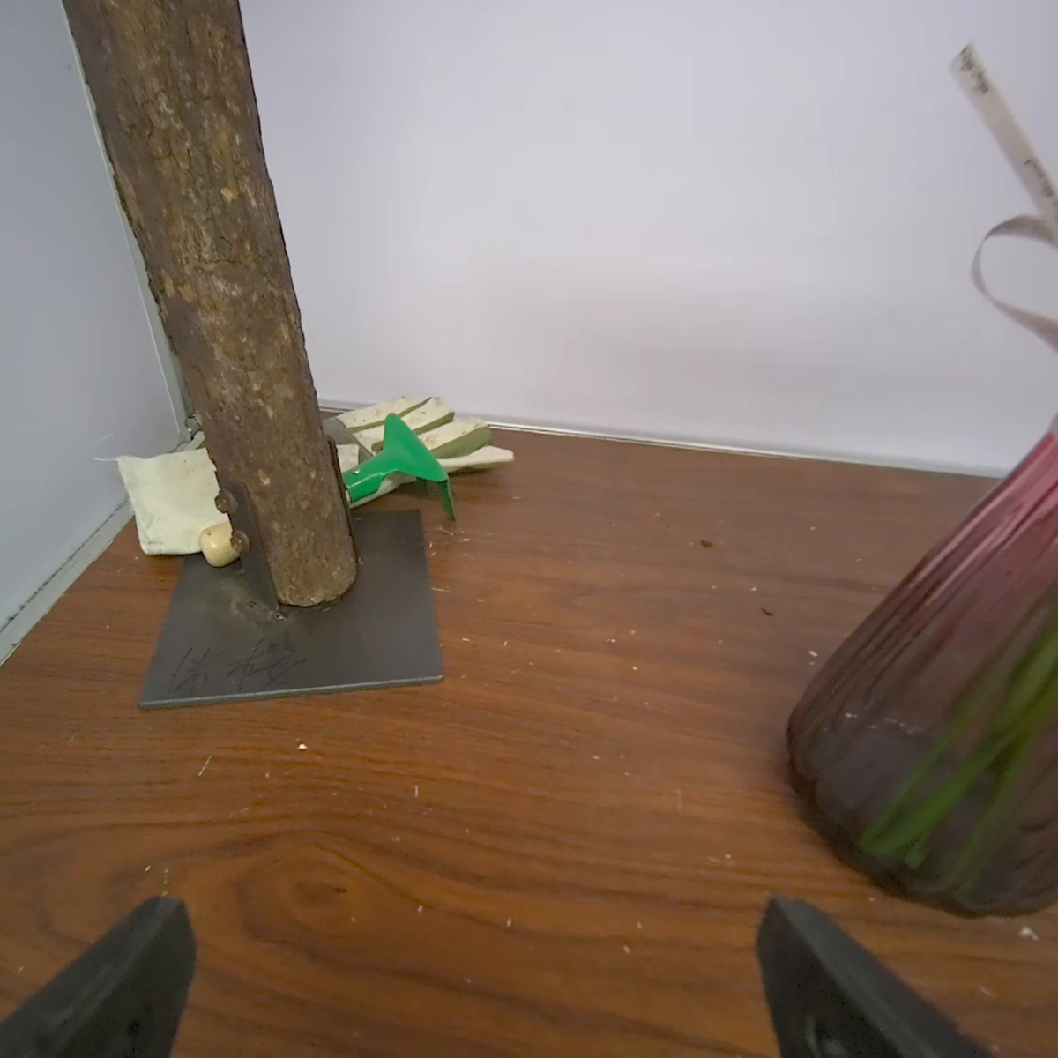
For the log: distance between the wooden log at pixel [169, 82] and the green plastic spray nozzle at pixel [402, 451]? It comes to 22.1 centimeters.
